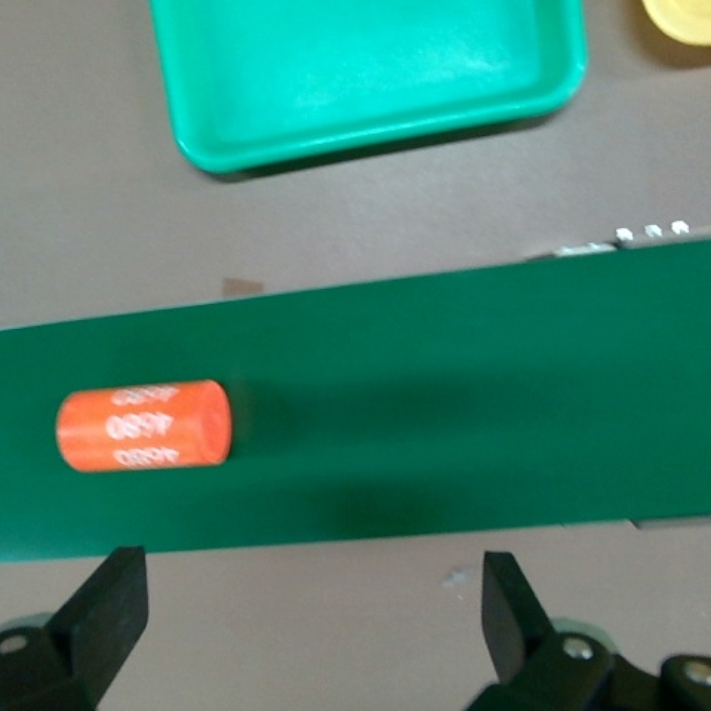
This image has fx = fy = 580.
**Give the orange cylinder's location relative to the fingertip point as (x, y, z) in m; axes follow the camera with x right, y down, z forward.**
(-0.084, -0.026, 0.124)

